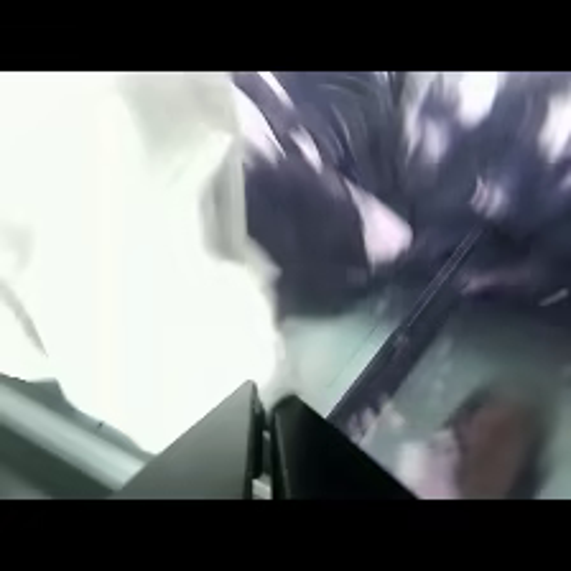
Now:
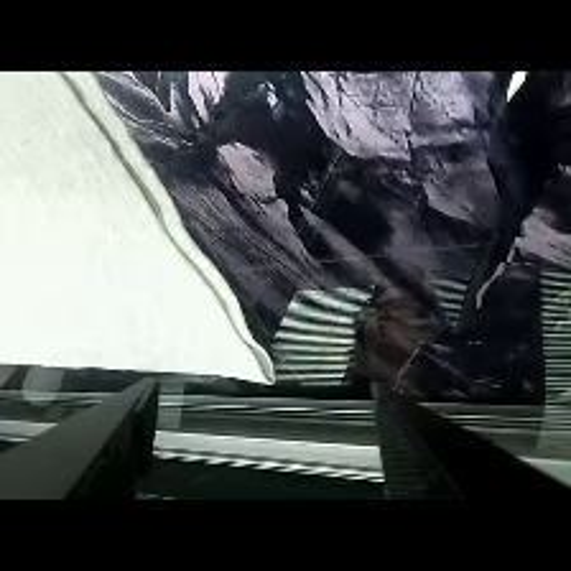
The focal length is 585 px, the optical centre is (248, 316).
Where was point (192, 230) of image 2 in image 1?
out of view
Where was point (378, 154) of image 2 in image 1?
out of view
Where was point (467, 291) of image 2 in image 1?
out of view
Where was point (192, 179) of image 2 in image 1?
out of view
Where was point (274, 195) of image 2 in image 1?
out of view
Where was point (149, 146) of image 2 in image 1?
out of view
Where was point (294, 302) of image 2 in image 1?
out of view
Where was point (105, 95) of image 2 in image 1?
out of view
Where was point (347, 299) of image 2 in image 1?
out of view
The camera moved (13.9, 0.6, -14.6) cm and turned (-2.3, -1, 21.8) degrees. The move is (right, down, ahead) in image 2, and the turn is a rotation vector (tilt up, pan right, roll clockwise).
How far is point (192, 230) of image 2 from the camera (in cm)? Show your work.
Same point in image 1: out of view, so can't triangulate
Estimated depth ≈ 32.5 cm
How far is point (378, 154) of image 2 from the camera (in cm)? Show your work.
Same point in image 1: out of view, so can't triangulate
Estimated depth ≈ 24.8 cm
